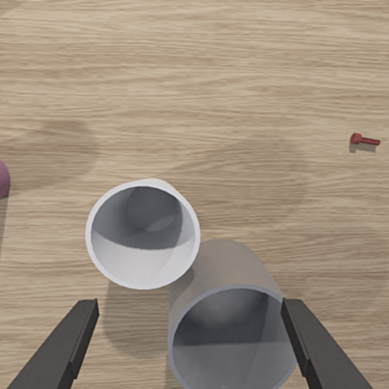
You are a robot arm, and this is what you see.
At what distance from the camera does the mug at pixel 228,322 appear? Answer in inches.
Approximately 11.4 in
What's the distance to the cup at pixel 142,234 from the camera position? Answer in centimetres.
Approximately 25.9 cm
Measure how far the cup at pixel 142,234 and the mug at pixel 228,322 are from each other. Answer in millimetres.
Approximately 116 mm
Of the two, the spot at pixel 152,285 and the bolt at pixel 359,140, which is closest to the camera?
The spot at pixel 152,285
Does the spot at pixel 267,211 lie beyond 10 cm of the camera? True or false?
True
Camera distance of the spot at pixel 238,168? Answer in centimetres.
Approximately 26.6 cm
